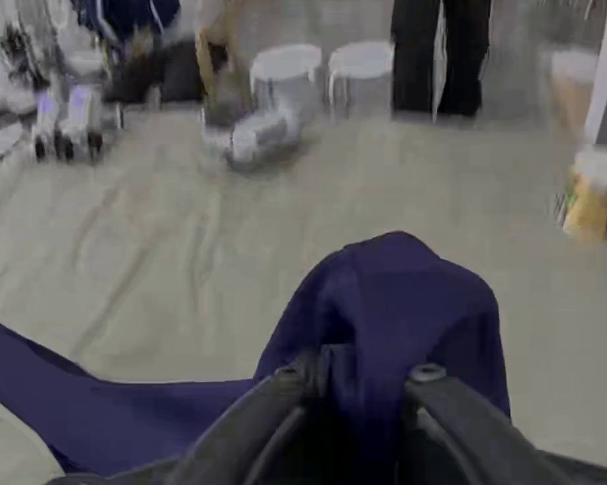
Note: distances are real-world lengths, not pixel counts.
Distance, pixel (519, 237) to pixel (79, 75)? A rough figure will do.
445 cm

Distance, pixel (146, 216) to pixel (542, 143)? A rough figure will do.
90 cm

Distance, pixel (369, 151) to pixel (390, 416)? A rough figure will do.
76 cm

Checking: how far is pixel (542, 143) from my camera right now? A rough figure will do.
73 cm

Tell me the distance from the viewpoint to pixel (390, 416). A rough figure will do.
9 cm

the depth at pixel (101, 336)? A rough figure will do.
55 cm

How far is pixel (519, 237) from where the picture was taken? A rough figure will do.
55 cm

